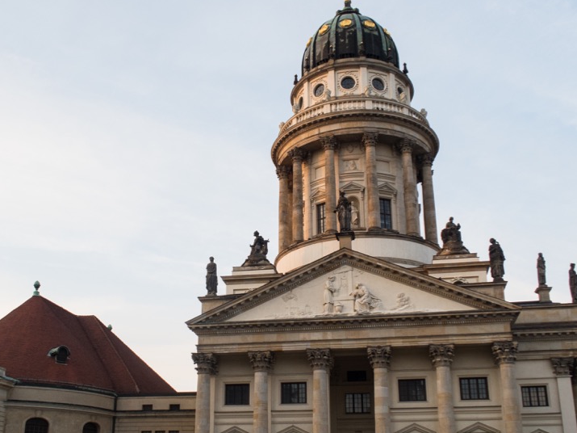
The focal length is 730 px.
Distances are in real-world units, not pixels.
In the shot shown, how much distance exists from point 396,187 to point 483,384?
19.0 m

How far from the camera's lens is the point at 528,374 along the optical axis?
1746 inches

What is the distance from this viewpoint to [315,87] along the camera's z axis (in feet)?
206

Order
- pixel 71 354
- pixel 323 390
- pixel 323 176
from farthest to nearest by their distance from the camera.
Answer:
pixel 323 176 → pixel 71 354 → pixel 323 390

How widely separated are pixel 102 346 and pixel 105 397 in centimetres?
736

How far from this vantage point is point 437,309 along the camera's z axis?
139 feet

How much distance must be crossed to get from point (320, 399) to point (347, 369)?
5.35m

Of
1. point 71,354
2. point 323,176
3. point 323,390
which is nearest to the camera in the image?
point 323,390

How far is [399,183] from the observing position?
57177mm

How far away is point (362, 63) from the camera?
61218 mm

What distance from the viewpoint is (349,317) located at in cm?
4267

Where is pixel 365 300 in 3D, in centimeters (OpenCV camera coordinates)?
(450, 492, 4309)

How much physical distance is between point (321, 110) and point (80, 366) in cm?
2696

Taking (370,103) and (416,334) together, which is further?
(370,103)

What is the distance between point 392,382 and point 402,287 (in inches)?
223

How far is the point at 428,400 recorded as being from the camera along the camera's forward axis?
4237 cm

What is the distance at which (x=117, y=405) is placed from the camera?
160ft

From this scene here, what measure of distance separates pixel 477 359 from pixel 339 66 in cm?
2876

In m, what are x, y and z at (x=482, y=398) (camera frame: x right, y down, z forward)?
(11.22, 10.51, 42.20)

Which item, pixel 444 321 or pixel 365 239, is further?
pixel 365 239

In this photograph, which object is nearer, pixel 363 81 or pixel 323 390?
pixel 323 390

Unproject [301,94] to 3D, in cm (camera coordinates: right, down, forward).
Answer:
(108, -1050, 6408)

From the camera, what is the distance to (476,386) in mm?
42666
